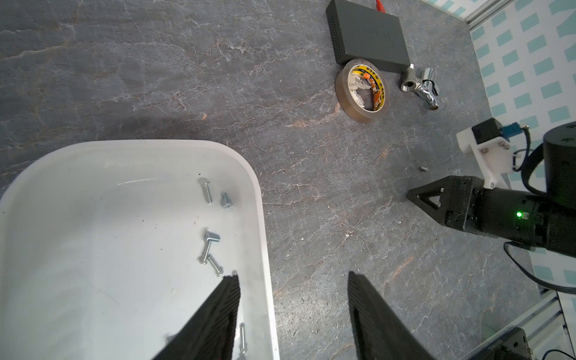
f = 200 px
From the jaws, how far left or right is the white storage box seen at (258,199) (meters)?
Left 0.03 m.
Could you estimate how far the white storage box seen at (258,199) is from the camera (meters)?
Approximately 0.18 m.
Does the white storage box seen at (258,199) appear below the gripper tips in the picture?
No.
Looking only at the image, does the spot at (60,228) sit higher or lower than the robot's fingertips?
Higher.
